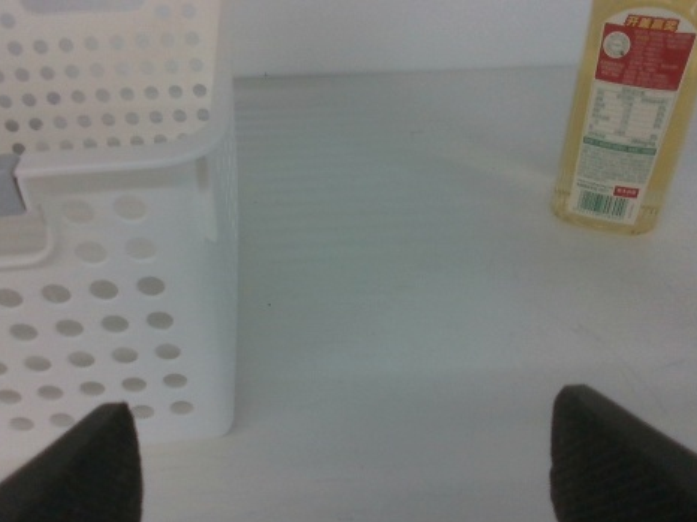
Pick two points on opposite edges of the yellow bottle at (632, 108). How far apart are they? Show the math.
Actual size ≈ 5.7 cm
Opposite edges: (575, 96), (688, 121)
Apparent size = √((688 - 575)² + (121 - 96)²) = 116 px
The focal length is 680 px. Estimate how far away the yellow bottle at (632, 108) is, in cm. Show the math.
Depth = focal length × actual size / apparent size = 680 × 5.7 / 116 = 33.4 cm
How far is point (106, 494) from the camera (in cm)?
10.0
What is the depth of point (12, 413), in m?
0.250
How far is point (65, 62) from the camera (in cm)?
41.3
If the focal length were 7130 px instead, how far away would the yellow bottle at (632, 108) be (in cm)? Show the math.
Depth = focal length × actual size / apparent size = 7130 × 5.7 / 116 = 350.4 cm
